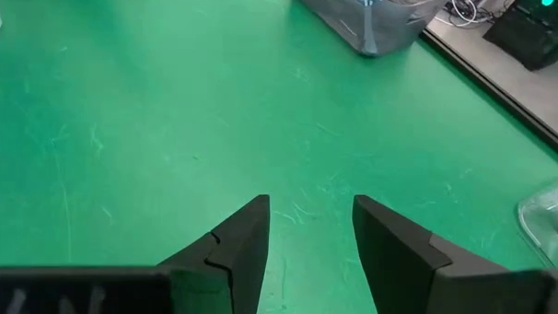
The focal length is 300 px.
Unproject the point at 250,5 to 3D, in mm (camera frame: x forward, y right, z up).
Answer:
(420, -39, 213)

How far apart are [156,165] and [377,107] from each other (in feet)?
0.83

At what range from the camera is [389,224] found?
0.08m

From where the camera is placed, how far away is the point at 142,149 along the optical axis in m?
0.27

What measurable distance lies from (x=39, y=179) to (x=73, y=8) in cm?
22.0

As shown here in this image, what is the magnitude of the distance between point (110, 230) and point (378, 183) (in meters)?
0.24

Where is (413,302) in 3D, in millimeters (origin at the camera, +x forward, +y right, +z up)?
(65, 30, -32)

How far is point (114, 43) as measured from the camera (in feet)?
1.08

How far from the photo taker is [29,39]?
1.006 feet

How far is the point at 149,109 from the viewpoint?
292 millimetres

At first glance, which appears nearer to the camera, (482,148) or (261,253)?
(261,253)

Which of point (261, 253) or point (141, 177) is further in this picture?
point (141, 177)

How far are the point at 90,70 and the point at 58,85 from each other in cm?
3.2

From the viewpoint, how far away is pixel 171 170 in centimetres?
26.3

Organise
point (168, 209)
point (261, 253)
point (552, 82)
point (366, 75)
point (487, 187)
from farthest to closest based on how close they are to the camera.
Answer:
1. point (552, 82)
2. point (366, 75)
3. point (487, 187)
4. point (168, 209)
5. point (261, 253)

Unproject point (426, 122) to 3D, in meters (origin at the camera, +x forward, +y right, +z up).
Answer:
(0.359, 0.180, 0.042)

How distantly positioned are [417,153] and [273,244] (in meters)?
0.20

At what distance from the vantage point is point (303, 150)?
11.92 inches

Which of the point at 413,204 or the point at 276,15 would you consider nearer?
the point at 413,204

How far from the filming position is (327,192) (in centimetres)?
28.2

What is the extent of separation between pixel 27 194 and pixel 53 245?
0.05 meters

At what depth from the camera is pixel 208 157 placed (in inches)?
10.90

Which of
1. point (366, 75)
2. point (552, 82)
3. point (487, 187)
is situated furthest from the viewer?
point (552, 82)
